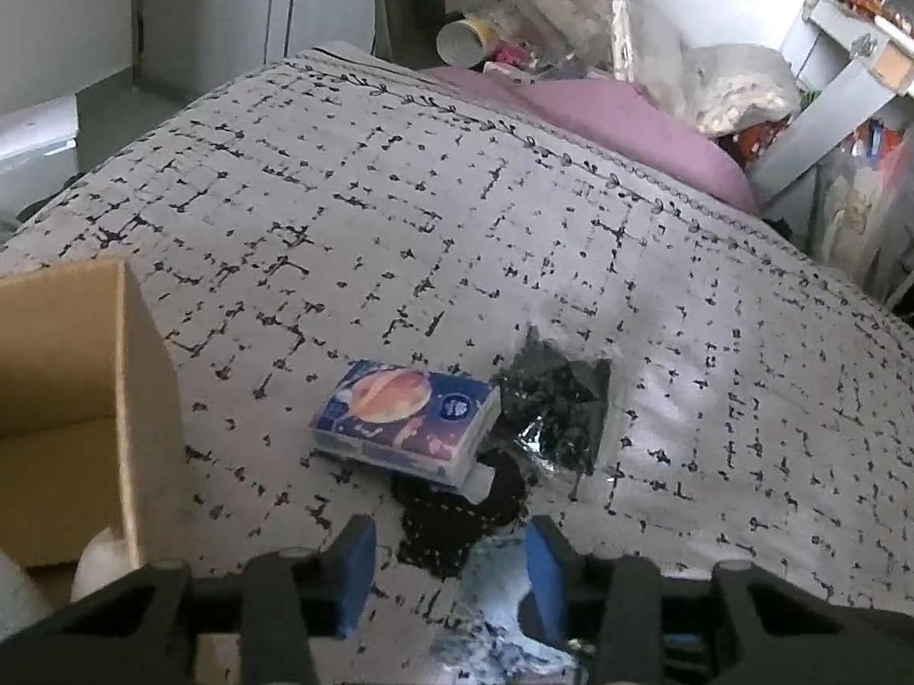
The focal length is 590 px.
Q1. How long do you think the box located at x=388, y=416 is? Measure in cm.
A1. 7.1 centimeters

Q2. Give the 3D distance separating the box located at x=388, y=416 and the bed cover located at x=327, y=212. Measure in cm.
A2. 17.3 centimeters

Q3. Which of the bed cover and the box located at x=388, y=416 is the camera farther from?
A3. the bed cover

